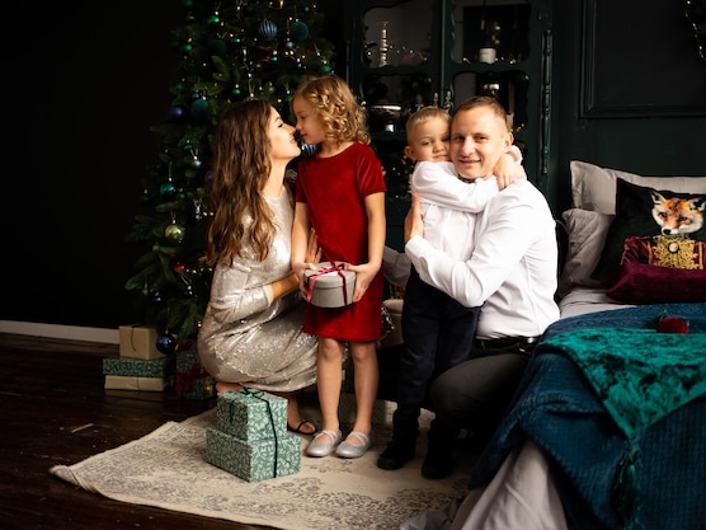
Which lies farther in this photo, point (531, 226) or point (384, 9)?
point (384, 9)

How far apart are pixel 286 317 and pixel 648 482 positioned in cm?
168

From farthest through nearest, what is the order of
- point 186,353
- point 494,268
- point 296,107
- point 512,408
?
point 186,353 → point 296,107 → point 494,268 → point 512,408

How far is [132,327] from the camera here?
13.8 ft

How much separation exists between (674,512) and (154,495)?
4.92 feet

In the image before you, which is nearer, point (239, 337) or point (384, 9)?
point (239, 337)

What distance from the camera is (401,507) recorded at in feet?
8.67

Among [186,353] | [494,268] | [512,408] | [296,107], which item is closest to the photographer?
[512,408]

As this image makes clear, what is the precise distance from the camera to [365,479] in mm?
2881

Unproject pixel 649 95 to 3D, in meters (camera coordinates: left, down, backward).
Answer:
(-1.38, -0.79, -4.28)

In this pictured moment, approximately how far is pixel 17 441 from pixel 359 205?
5.02 ft

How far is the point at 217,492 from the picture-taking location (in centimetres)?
279

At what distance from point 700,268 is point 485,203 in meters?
1.08

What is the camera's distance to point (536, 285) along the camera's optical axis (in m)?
2.80

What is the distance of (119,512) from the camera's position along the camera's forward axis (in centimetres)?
265

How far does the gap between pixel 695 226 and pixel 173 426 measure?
2.14 meters

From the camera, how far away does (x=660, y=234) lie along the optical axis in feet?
11.6

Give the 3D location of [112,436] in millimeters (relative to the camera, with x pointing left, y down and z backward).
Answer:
(902, 643, -3432)

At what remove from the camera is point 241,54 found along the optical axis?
414cm

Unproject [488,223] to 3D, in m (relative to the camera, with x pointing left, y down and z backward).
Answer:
(-0.41, -0.13, -2.75)

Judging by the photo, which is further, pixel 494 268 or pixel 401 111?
pixel 401 111

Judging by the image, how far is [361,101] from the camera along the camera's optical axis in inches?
177

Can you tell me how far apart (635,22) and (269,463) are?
2730mm
